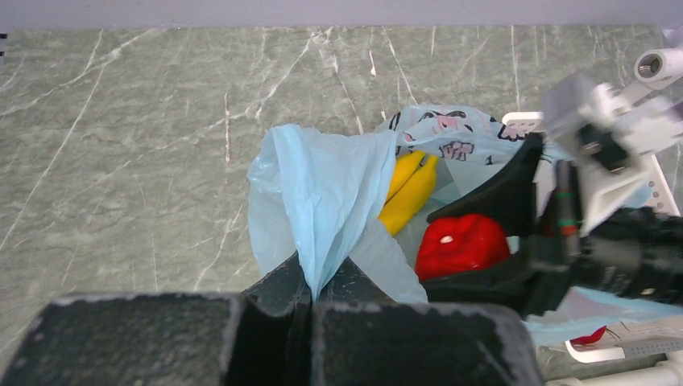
Question: What's the z-distance of the spot at pixel (317, 30) from the camera?
[A] 10 inches
[B] 21 inches
[C] 15 inches
[D] 7 inches
Answer: B

Question: What's the z-distance of the spot at pixel (129, 60) from the camera?
[A] 19 inches
[B] 101 inches
[C] 58 inches
[D] 33 inches
Answer: A

Question: What's the z-distance of the spot at pixel (632, 92) from the camera?
[A] 19 inches
[B] 29 inches
Answer: A

Question: What's the z-distance of the spot at pixel (386, 115) from the camera?
[A] 10 inches
[B] 20 inches
[C] 5 inches
[D] 40 inches
Answer: B

Question: What's the z-distance of the spot at pixel (42, 28) from the camera?
[A] 27 inches
[B] 13 inches
[C] 19 inches
Answer: C

